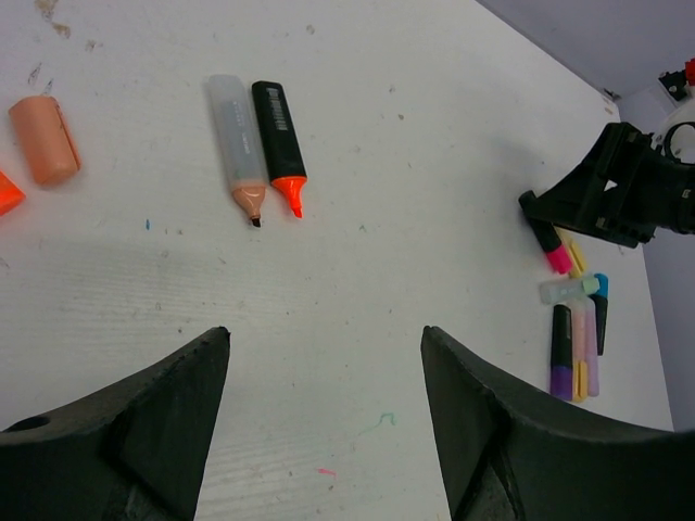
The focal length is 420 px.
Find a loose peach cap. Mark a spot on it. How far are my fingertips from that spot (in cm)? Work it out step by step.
Where the fingertips would meet: at (330, 333), depth ≈ 14.8 cm
Loose peach cap: at (46, 140), depth ≈ 20.3 cm
Ahead = object depth − fingertip depth = 20.3 − 14.8 = 5.5 cm
Right of the fingertips ≈ -14.2 cm
Down from the fingertips ≈ -8.4 cm
Straight-line distance = √(ahead² + right² + down²) = √(5.5² + (-14.2)² + (-8.4)²) = 17.4 cm
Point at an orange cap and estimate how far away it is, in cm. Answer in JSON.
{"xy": [7, 193], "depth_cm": 19.7}
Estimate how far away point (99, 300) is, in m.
0.221
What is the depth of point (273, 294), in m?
0.281
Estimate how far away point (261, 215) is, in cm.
28.7
